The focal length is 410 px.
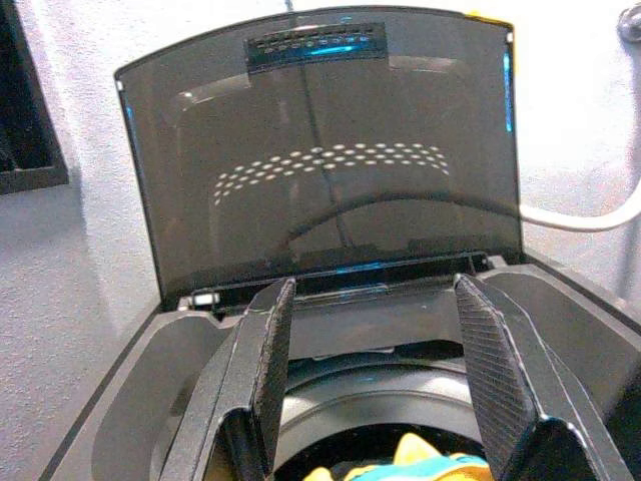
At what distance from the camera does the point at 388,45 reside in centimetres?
42.8

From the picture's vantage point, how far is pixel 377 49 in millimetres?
428

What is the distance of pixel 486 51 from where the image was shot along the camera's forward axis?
440 millimetres

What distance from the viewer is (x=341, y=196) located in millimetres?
474

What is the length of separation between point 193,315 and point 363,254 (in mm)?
206

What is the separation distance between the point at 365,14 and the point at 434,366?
1.398 ft

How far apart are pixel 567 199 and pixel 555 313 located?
31.6 cm

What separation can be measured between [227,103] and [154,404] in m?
0.302

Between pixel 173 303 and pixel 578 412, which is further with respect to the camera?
pixel 173 303

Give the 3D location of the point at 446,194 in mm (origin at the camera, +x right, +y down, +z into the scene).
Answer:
(147, -52, 482)

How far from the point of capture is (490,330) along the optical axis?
0.086m

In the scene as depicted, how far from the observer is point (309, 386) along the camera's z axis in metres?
0.523

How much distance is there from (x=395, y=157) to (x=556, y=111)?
0.349 metres

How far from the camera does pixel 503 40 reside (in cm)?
44.0

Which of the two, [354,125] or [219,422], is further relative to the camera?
[354,125]

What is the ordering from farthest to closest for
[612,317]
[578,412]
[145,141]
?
[145,141] > [612,317] > [578,412]

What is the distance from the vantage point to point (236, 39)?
0.415m

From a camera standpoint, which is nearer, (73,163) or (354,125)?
(354,125)

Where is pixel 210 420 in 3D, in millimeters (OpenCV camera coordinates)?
(-19, 30, 68)

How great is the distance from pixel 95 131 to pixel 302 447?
1.710 feet

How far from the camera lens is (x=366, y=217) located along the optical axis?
48.3 cm

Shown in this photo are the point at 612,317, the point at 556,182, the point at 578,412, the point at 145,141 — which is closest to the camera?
the point at 578,412

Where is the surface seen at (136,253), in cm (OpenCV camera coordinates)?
(-29.1, 2.3, 63.7)
